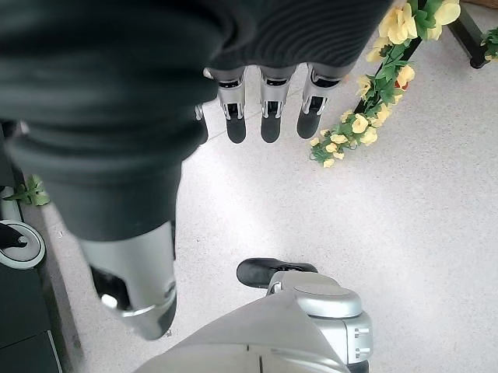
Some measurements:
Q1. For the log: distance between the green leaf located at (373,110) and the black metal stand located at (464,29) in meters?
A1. 0.467 metres

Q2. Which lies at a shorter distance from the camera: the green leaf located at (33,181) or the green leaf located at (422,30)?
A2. the green leaf located at (422,30)

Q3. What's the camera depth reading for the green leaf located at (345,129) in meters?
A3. 0.515 metres

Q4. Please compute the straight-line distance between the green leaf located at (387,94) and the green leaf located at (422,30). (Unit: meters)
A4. 0.116 metres

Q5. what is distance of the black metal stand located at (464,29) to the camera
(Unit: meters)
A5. 0.600 metres

